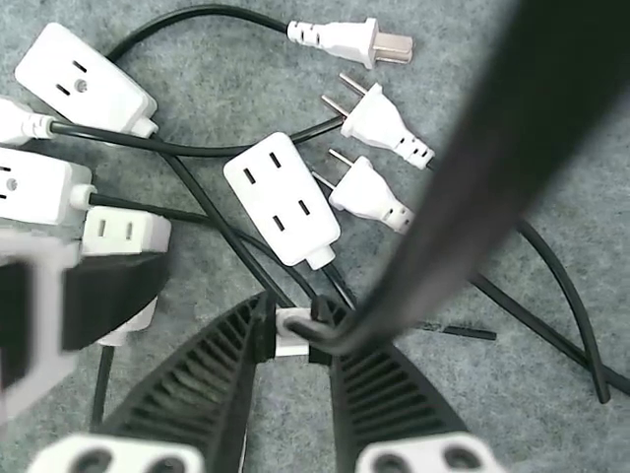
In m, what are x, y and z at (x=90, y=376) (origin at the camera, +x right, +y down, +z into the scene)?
(-0.108, 0.064, 0.205)

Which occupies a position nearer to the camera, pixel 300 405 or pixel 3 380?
pixel 3 380

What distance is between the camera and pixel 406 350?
19.2 cm

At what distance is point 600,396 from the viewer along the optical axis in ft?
0.591

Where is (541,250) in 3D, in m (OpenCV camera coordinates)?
(0.086, 0.005, 0.177)

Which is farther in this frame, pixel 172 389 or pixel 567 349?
pixel 567 349

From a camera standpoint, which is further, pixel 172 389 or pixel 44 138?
pixel 44 138

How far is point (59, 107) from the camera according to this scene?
0.614ft

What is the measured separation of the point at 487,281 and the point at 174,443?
140 mm

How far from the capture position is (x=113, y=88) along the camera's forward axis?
187mm

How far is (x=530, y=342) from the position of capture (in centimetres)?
18.7

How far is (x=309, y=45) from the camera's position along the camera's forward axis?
19.5cm

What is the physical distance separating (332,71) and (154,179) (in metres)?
0.095

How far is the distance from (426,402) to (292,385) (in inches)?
4.63

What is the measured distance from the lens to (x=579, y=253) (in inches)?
7.32

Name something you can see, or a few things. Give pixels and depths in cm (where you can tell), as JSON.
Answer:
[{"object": "white multi-outlet block", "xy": [281, 197], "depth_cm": 17.7}, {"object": "small white plug", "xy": [292, 348]}]

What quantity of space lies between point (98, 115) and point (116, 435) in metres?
0.152

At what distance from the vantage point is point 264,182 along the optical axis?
17.7cm
